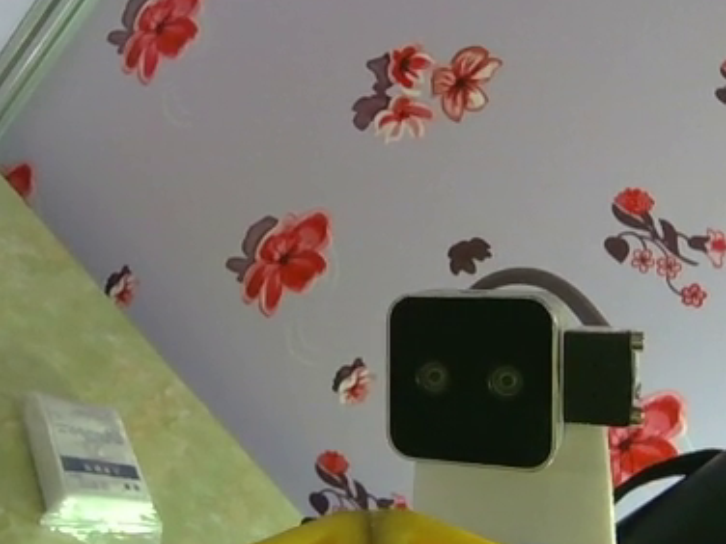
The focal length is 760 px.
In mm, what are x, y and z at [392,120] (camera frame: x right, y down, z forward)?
(28, -144, 719)

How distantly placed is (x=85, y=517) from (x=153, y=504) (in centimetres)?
4.8

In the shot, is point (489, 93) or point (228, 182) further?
point (228, 182)

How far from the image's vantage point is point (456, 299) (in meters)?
0.184

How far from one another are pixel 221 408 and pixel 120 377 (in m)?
0.154

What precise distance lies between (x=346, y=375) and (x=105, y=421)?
25.8 centimetres

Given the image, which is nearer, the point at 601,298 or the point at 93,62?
the point at 601,298

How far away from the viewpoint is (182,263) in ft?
2.587

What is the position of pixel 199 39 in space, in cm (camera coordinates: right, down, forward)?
(-16.7, -23.9, 77.4)

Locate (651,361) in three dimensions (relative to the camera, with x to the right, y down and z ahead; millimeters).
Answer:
(252, 78, 663)

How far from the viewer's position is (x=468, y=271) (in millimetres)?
704

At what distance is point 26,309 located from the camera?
628 millimetres

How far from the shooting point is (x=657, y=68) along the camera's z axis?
65.4cm

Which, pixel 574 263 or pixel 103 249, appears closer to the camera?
pixel 574 263

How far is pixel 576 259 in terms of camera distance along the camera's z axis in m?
0.677

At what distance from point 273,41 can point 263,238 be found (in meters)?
0.196

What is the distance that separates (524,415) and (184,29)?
0.701m

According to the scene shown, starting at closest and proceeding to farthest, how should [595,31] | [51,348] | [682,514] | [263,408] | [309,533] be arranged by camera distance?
[309,533]
[682,514]
[51,348]
[595,31]
[263,408]

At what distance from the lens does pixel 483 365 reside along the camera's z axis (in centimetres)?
18.1

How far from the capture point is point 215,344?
0.779m

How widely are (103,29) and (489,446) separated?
2.495 ft

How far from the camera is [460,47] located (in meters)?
0.699

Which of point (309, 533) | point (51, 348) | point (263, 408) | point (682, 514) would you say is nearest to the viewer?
point (309, 533)
